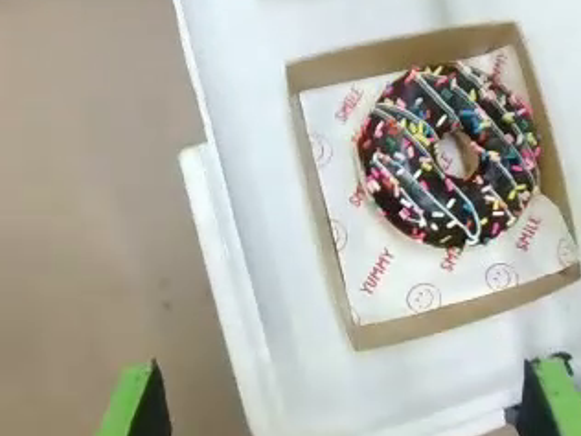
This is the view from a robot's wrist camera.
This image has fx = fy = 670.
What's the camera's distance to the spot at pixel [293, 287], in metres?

It's about 0.333 metres away.

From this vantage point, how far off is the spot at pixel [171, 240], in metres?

0.333 metres, roughly.

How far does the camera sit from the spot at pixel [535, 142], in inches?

It's about 12.5 inches away.

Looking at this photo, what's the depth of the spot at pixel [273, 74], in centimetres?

I'd say 33.6 centimetres.

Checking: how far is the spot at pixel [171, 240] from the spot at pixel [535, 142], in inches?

That's roughly 7.5 inches.

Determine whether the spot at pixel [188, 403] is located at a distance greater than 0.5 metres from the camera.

Nope

